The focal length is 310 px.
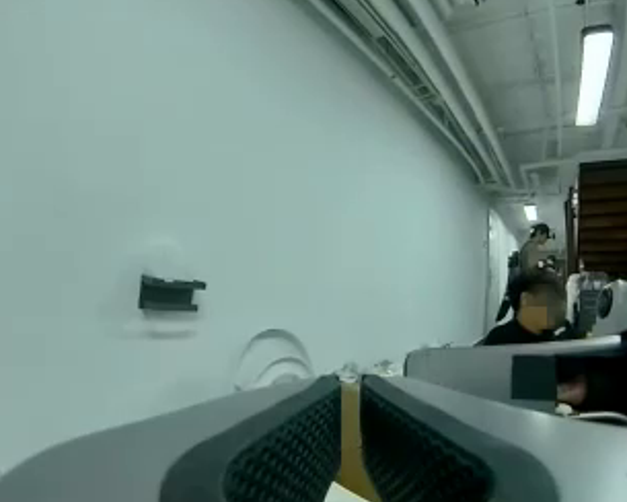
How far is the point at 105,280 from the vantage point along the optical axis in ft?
2.613

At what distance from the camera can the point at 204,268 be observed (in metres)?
1.033

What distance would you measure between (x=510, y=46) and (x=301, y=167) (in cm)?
196.2

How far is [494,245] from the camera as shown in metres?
4.619

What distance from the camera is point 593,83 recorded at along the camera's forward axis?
1.474 m

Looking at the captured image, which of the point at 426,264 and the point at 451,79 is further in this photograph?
the point at 426,264

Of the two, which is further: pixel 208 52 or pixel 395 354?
pixel 395 354

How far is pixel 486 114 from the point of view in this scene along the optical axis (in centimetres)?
218.5

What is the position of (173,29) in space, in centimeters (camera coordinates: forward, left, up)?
(87.7, 49.9, 74.4)

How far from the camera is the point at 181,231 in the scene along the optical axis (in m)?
0.968

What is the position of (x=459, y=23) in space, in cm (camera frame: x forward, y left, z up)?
(169.8, -100.5, 159.3)

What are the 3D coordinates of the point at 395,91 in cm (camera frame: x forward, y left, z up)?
(211.3, -61.3, 121.0)

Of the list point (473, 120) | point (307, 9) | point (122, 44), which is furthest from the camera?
point (473, 120)

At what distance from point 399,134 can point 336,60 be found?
812mm

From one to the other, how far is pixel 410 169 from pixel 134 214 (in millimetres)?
1976

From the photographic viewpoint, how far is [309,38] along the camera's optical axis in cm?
138.4

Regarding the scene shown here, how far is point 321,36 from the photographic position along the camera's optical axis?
1.455m

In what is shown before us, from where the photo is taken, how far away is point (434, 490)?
0.064m

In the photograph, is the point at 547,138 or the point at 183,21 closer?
the point at 183,21

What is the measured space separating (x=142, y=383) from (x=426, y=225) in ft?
7.532

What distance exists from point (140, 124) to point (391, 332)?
5.992ft

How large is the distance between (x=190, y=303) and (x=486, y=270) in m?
4.562

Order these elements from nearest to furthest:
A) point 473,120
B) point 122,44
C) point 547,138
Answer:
point 122,44 → point 473,120 → point 547,138
